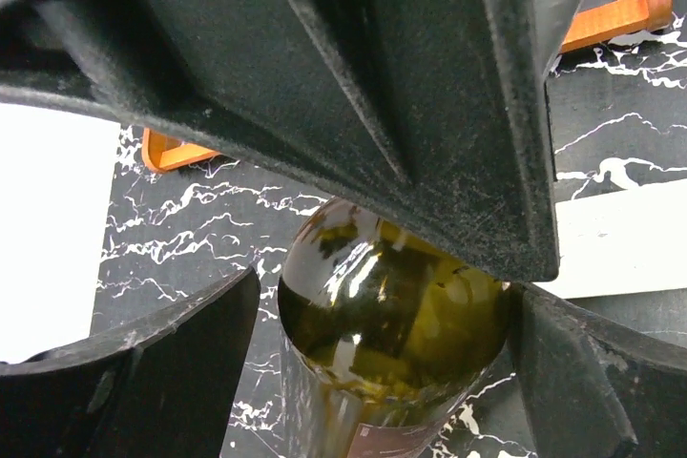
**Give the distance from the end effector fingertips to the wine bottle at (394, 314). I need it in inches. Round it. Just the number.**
2

